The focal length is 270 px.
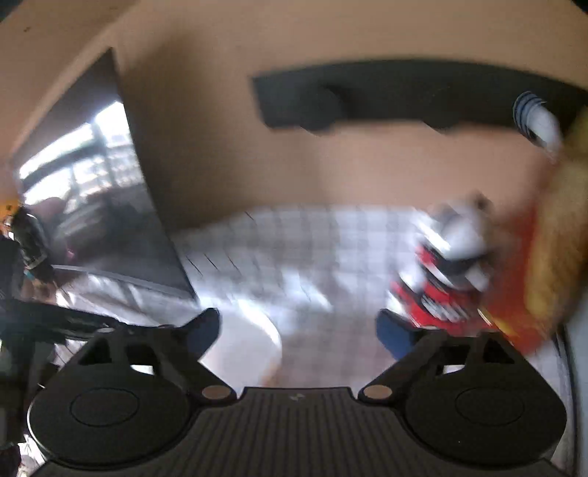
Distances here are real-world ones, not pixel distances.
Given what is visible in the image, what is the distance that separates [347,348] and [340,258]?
147 millimetres

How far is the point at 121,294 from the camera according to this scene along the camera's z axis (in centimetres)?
56.5

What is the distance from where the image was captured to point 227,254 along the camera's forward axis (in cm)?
47.9

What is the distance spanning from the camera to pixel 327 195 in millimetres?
386

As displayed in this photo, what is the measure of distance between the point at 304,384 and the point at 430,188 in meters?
0.334

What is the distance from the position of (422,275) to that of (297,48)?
30.5cm

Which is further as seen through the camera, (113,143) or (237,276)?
(237,276)

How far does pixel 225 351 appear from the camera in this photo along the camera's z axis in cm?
43.3

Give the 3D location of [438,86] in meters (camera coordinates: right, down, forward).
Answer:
(0.153, -0.161, 0.215)

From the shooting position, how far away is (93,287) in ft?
2.012

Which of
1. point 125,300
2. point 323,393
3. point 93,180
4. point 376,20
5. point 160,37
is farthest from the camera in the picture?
point 125,300

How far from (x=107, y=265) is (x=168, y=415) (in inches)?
22.97

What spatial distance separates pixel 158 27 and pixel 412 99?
405 millimetres

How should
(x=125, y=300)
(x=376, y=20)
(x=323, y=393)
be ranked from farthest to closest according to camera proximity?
(x=125, y=300)
(x=376, y=20)
(x=323, y=393)

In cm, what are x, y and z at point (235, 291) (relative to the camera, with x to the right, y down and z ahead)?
(-10.5, 9.6, 48.8)

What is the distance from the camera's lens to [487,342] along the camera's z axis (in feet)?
0.211

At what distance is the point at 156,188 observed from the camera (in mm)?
488

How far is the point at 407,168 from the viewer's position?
0.311 meters

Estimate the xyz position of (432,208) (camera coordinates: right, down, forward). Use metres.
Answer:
(0.194, -0.044, 0.332)

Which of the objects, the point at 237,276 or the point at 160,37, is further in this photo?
the point at 237,276

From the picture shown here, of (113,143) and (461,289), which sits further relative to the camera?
(113,143)

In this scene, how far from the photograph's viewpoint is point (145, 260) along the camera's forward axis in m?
0.413

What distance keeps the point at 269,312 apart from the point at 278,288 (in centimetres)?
4.4
